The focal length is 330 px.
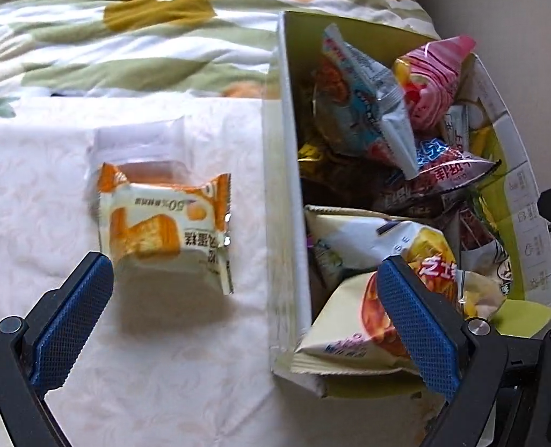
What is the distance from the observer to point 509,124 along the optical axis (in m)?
0.28

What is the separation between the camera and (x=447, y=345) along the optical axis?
2.88 inches

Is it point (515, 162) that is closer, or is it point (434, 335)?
point (434, 335)

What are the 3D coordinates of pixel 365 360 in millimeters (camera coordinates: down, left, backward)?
(70, -45, -153)

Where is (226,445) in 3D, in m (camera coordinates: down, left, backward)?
(0.199, 0.037, -0.243)

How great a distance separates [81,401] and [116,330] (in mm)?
78

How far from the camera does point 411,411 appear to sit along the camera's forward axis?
29.1 cm

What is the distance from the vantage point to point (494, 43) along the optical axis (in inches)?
29.42

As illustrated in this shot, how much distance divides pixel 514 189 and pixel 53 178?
0.47m

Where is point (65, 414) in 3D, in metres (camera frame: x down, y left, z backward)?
(0.181, 0.175, -0.213)

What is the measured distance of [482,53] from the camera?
80.8 centimetres

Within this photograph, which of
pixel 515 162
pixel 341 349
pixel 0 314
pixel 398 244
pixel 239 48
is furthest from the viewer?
pixel 239 48

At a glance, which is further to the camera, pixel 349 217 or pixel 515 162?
pixel 515 162

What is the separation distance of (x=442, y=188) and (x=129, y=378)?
29.0 centimetres

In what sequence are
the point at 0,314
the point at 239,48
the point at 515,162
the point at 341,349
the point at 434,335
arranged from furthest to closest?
the point at 239,48
the point at 515,162
the point at 0,314
the point at 341,349
the point at 434,335

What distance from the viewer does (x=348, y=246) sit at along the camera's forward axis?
0.617ft

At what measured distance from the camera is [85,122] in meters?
0.30

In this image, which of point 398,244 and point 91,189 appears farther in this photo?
point 91,189

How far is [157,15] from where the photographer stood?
571 mm

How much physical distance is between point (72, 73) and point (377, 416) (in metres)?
0.73

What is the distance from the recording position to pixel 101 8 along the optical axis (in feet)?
1.85

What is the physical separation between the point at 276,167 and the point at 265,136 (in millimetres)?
85

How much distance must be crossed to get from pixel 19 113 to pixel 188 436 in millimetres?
381
